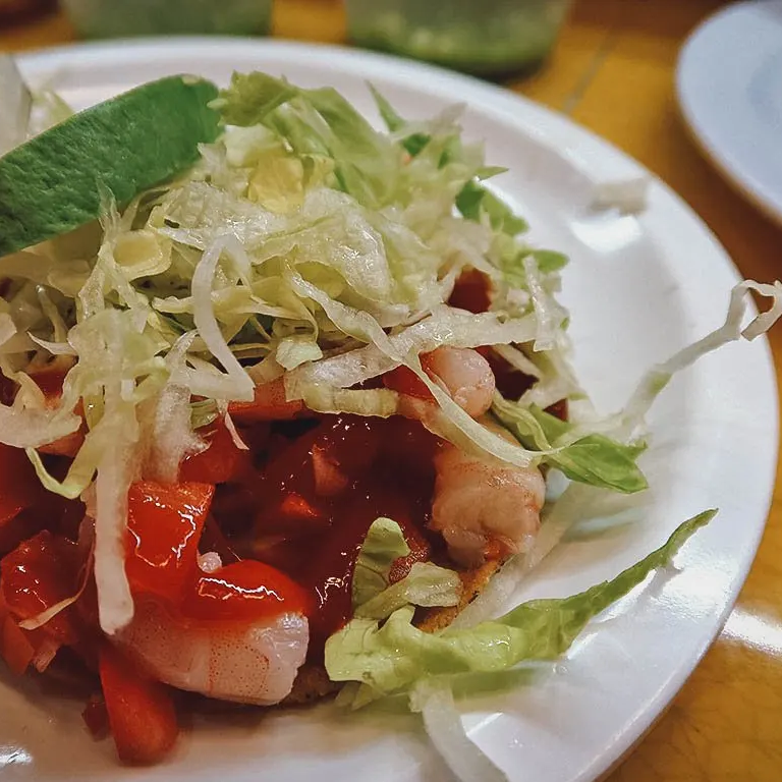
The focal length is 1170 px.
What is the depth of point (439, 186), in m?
0.243
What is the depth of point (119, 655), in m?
0.195
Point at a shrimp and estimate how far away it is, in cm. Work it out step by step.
Position in the image: (221, 653)
Endpoints: (123, 640), (301, 662)
Apparent size = √((301 − 123)² + (662 − 640)²) = 179 px
Physical size ≈ 2.9 cm
Depth = focal length × physical size ÷ apparent size = 1170 × 2.9 ÷ 179 = 19.0 cm
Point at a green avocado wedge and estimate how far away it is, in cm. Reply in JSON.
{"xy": [77, 169], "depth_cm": 20.3}
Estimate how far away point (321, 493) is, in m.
0.203
